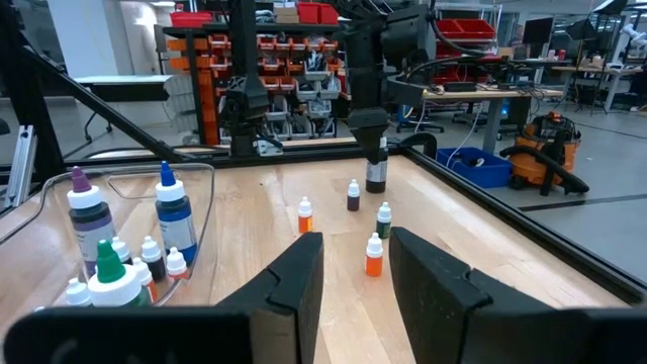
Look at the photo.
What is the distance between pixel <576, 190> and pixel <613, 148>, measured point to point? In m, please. About 1.622 metres, straight-line.
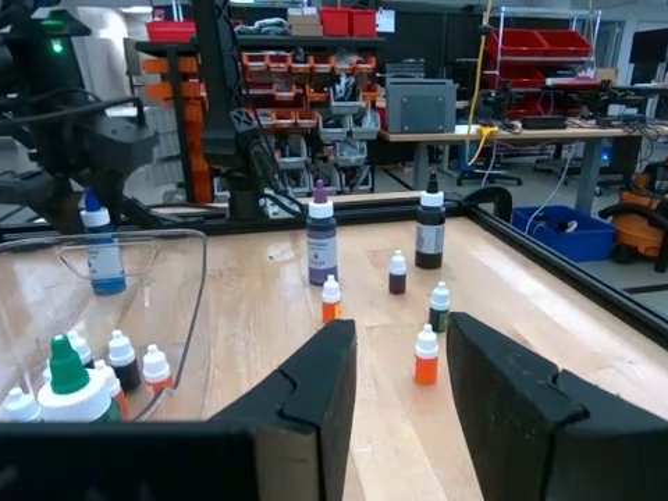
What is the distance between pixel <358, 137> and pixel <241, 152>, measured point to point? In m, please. About 1.524 metres, straight-line.
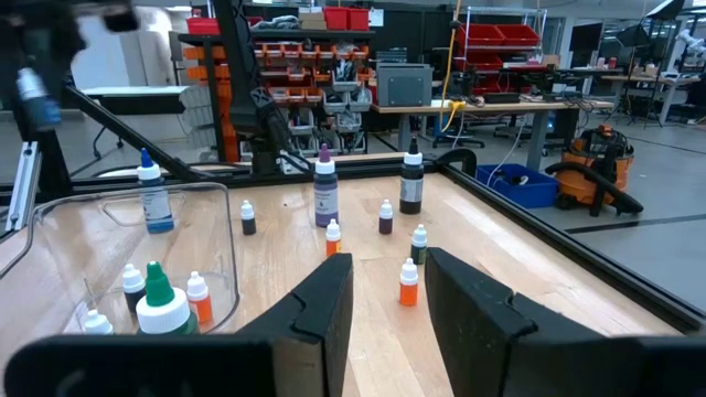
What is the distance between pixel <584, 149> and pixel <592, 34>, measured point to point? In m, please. About 1.566 metres, straight-line.
